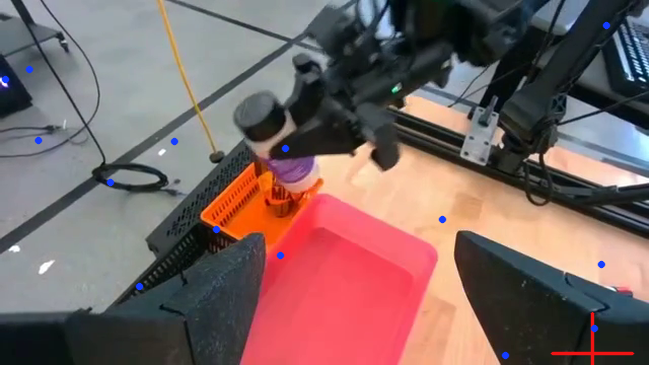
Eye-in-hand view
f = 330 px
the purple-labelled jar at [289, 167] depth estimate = 34.7 cm.
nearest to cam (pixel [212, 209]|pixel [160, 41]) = Pixel [212, 209].
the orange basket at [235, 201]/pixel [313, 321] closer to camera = Pixel [313, 321].
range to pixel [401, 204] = 55.4 cm.
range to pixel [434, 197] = 57.1 cm.
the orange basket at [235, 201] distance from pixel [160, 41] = 256.9 cm.
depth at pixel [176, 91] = 209.5 cm.
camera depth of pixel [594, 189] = 57.0 cm.
